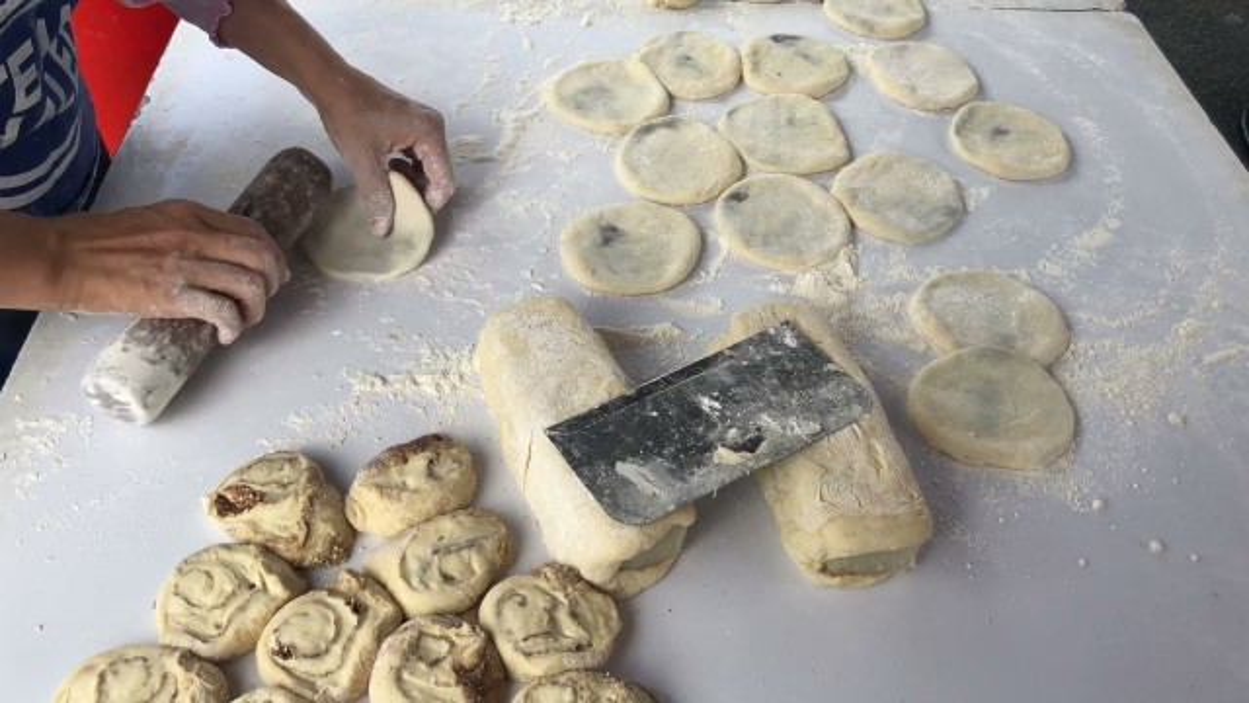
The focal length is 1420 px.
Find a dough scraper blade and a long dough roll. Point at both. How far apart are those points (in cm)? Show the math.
Dough scraper blade: at (709, 424), depth: about 88.6 cm
Long dough roll: at (541, 397), depth: about 91.7 cm
Gap across the image: about 10.8 cm
Depth gap = 91.7 - 88.6 = 3.1 cm
Straight-line distance = sqrt(gap across the image^2 + depth gap^2) = sqrt(10.8^2 + 3.1^2) = 11.2 cm
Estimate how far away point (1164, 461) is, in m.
0.971
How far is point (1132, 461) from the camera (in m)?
0.970
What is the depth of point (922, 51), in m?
1.292
